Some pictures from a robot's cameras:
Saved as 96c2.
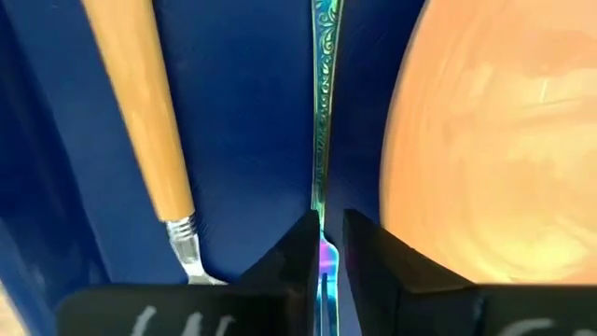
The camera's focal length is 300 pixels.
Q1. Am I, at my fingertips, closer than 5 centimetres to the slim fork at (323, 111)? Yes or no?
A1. yes

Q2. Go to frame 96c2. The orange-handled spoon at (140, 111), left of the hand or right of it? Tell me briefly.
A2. Looks like left.

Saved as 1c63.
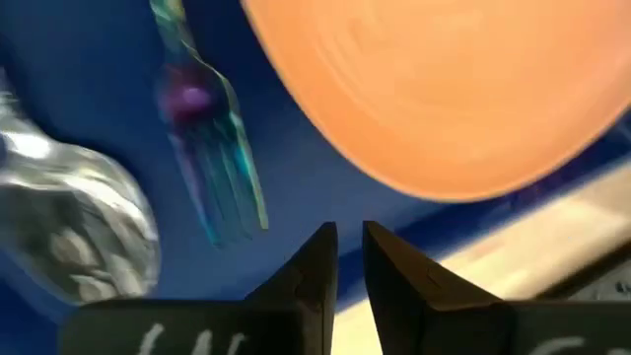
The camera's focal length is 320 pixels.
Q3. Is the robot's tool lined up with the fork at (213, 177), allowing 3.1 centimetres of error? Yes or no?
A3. no

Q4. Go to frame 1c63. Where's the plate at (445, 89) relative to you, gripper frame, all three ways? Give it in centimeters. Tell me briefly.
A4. Looks like 5.0 centimetres right, 4.2 centimetres up and 6.1 centimetres forward.

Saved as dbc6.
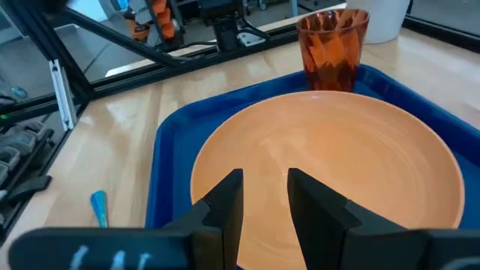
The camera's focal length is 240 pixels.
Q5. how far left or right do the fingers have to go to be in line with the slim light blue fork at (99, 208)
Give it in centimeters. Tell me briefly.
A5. Something like 18.9 centimetres left.

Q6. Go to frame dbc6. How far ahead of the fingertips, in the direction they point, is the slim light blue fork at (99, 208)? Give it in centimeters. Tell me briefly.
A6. Approximately 15.5 centimetres.

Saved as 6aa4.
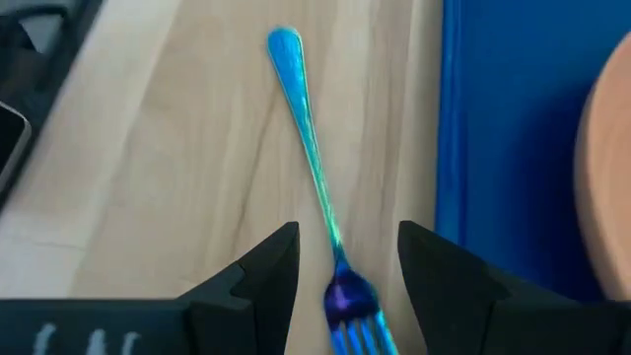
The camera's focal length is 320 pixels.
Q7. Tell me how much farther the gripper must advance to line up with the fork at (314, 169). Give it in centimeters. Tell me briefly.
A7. Around 5.9 centimetres forward.

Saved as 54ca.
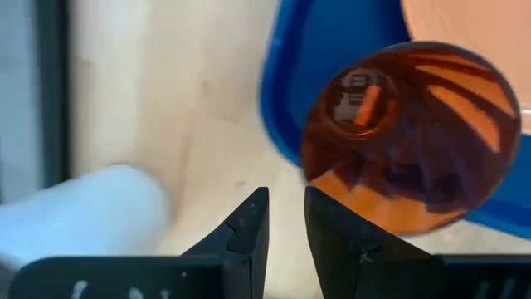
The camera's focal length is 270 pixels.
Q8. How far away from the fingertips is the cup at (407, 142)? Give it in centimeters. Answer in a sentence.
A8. The cup at (407, 142) is 5.7 centimetres away.

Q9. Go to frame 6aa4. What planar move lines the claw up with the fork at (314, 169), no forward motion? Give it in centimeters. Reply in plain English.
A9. 1.2 centimetres left and 0.3 centimetres up to line up with the fork at (314, 169).

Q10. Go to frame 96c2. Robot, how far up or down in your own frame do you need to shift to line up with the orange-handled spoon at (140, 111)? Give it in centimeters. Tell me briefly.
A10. 3.9 centimetres up relative to the gripper axis.

